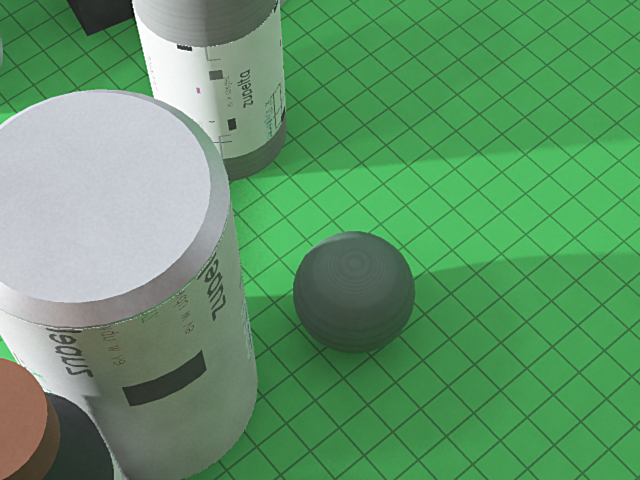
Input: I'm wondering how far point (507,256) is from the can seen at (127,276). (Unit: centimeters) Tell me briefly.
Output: Somewhere around 17.8 cm.
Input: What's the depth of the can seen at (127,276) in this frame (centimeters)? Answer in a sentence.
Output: The depth is 24.3 cm.
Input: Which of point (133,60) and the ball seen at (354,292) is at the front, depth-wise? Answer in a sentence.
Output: That would be the ball seen at (354,292).
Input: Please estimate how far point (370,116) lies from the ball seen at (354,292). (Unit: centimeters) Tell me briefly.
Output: About 10.2 cm.
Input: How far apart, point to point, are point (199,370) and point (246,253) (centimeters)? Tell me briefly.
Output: ~10.6 cm
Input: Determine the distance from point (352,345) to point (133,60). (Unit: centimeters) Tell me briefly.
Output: roughly 15.9 cm
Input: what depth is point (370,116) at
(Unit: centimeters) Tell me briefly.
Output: Estimated at 41.5 cm.
